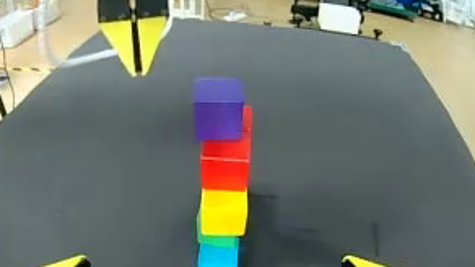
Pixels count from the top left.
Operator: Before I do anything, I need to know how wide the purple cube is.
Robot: 1.2 in, roughly.
